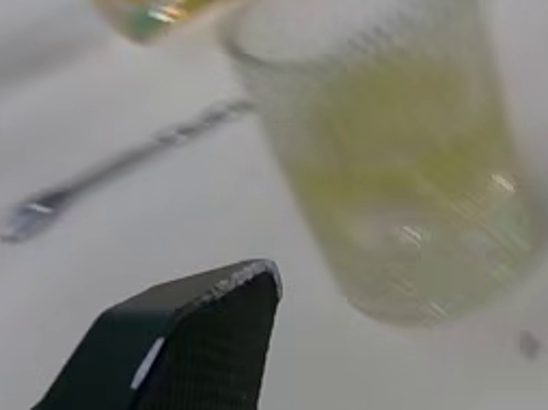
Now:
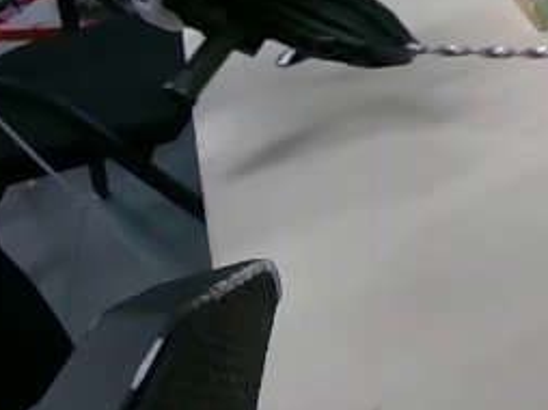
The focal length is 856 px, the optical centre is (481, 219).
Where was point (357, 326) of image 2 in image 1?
[2, 363]
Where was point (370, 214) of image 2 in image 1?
out of view
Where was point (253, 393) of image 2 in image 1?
on the gripper
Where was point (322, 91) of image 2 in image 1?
out of view
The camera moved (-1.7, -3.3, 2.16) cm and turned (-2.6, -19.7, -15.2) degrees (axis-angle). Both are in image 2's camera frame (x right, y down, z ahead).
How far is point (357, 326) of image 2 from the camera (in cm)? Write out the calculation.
In image 1: (2, 363)
Lens distortion: small
Corrected for the turn = (2, 363) rotated by (2.6, 19.7, 15.2) degrees = (323, 230)
Shift in y = 230 − 326 = -96 px
Pixels from centre = 230 − 219 = 11 px
Depth = (focal length × move down − pixels from centre × move ahead) ÷ shift = (856 × (-3.3) − 11 × 2.16) ÷ (-96) = (-2824.8 − 23.76) ÷ (-96) = -2848.56 ÷ (-96) = 29.7 cm
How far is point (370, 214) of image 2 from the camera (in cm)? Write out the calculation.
In image 1: out of view, so can't triangulate
Estimated depth ≈ 34.3 cm
